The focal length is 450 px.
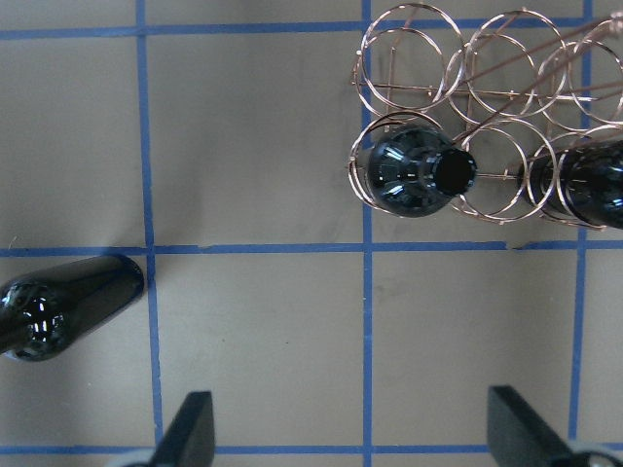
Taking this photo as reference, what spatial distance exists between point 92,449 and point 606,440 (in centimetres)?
60.7

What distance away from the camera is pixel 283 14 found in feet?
1.582

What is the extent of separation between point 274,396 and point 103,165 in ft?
1.070

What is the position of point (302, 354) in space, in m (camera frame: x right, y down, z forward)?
(-0.018, 0.143, 0.518)

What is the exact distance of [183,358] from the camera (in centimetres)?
52.0

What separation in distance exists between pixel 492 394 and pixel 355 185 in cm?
34.4

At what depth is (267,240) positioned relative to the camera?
50.6 cm

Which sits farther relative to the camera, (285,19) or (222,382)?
(222,382)

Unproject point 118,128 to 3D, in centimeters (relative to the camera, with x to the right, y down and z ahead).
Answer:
(-22.0, -11.2, 49.6)

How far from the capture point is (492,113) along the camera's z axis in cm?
48.8

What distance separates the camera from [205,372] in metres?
0.521

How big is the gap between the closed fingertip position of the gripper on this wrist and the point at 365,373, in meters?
0.377

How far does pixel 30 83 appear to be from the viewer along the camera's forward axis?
1.614 feet

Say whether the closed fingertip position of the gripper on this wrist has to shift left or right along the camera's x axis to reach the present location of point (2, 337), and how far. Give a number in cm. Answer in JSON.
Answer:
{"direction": "left", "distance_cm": 23.6}

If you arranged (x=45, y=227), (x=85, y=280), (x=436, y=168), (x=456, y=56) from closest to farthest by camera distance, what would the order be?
1. (x=436, y=168)
2. (x=85, y=280)
3. (x=456, y=56)
4. (x=45, y=227)

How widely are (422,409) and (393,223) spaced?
0.720ft

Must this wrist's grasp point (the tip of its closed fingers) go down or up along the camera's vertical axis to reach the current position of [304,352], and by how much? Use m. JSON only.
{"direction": "down", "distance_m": 0.080}

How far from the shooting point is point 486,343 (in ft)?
1.685

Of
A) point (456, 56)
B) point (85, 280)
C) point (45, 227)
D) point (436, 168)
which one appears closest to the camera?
point (436, 168)

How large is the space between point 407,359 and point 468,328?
0.078 metres

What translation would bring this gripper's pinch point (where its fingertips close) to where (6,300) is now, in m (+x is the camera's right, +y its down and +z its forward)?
(-0.247, -0.007, 0.179)

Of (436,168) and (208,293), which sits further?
(208,293)

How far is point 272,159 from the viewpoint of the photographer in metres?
0.497

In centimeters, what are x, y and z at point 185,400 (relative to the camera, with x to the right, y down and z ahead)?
(-15.4, 19.8, 52.3)

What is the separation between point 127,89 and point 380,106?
277 millimetres

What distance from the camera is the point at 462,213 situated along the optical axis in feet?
1.619
